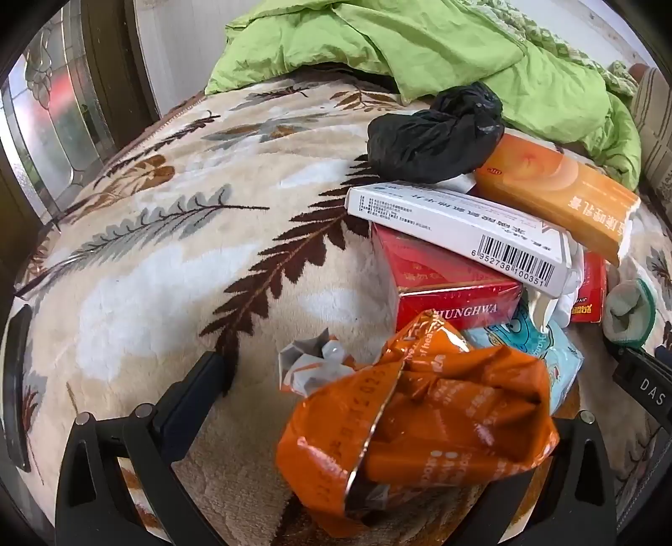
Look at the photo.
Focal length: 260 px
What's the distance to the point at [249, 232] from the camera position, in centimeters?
~15.5cm
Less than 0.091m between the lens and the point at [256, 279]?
no
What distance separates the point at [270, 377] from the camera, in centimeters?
~10.0cm
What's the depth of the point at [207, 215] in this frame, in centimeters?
~16.8cm
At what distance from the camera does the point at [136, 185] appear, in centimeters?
~21.6cm
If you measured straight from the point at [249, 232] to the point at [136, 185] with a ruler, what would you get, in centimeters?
~20.0cm
